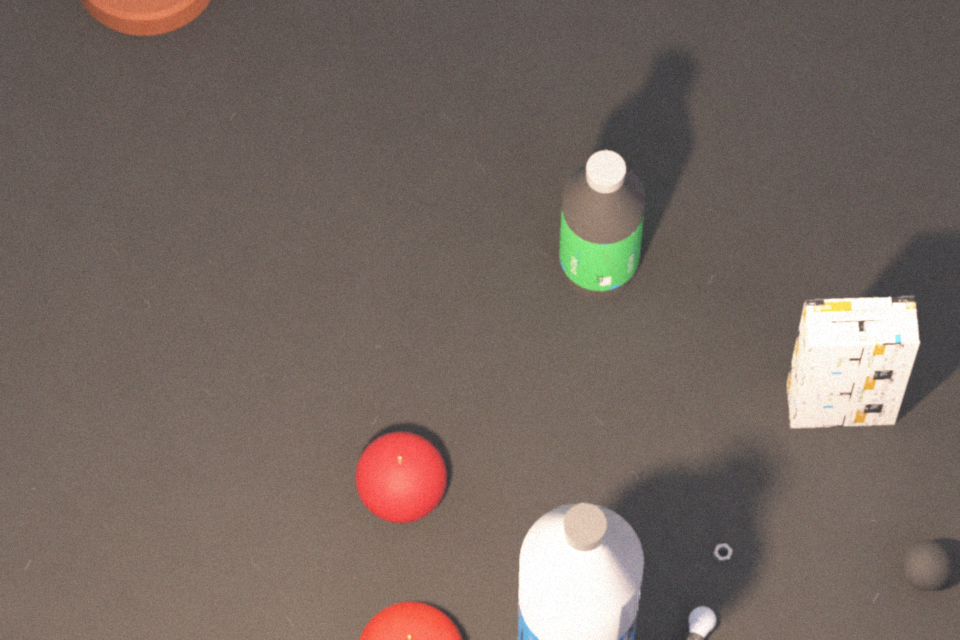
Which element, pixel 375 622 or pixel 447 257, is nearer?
pixel 375 622

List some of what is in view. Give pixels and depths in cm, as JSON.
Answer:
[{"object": "bottle", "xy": [579, 576], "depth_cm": 232.4}]

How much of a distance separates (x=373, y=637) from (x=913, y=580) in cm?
42.3

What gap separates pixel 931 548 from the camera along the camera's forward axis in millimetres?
2576

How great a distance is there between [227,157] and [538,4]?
29.5cm

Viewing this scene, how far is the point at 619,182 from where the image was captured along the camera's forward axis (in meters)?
2.551

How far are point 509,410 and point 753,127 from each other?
0.324m

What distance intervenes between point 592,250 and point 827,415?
0.228 meters

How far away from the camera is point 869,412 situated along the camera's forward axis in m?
2.630

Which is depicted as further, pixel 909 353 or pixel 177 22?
pixel 177 22

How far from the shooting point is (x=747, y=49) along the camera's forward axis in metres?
2.791

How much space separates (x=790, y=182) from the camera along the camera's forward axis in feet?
8.996

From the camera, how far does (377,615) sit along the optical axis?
8.317 ft

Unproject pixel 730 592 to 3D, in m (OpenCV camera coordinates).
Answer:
(0.196, 0.213, 2.602)

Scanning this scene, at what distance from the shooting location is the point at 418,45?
2.793m

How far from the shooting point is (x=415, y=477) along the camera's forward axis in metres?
2.573

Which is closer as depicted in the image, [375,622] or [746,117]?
[375,622]

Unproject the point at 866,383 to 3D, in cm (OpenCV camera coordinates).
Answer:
(29.9, 4.9, 257.4)
